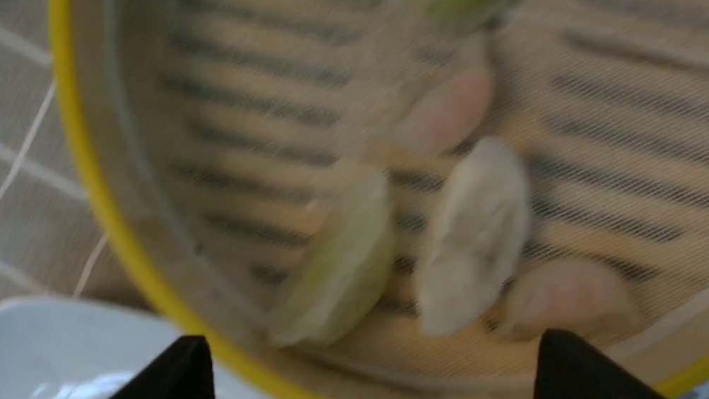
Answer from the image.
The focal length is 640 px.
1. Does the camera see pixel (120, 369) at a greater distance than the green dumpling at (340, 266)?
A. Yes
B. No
A
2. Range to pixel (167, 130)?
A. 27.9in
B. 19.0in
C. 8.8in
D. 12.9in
C
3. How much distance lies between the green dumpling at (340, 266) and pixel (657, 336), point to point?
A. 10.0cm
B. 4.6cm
A
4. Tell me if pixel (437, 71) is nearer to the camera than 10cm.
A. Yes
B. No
B
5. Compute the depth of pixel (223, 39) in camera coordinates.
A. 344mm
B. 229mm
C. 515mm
B
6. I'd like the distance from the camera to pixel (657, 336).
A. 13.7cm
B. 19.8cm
B
